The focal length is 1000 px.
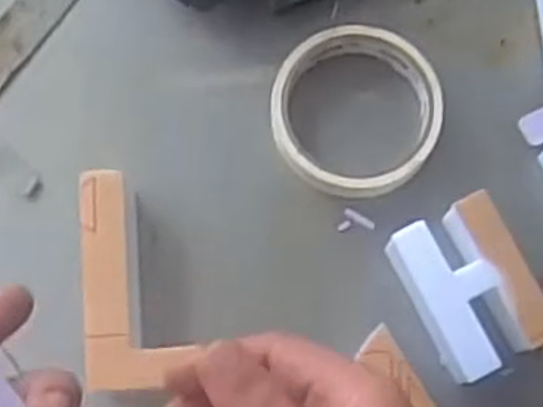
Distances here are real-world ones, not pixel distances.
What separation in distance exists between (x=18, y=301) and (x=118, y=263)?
133 millimetres

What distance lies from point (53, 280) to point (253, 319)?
110 mm

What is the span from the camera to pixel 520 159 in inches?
21.63

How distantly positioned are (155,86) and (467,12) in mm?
183

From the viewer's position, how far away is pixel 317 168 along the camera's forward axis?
528 millimetres

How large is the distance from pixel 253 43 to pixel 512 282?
19.8cm

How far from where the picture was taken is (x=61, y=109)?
0.56 m

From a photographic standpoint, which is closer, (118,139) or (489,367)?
(489,367)

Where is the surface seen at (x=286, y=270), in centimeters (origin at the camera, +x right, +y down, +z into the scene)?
(0.8, 3.6, 53.7)

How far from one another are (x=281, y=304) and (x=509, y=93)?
0.18 meters

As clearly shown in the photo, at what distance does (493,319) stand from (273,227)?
12.8cm

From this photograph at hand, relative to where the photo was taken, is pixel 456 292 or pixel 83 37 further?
pixel 83 37

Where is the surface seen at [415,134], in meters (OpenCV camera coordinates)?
(0.078, -0.037, 0.539)

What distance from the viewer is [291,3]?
0.56m

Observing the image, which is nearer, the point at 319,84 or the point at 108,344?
the point at 108,344

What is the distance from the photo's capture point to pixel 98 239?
500mm

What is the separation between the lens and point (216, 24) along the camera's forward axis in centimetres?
56.6

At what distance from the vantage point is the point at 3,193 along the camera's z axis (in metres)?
0.55

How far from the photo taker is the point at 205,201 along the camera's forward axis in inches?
21.72

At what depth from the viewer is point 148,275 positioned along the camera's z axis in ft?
1.77

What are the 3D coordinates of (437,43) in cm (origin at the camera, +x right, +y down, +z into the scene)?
(9.5, -9.1, 56.7)
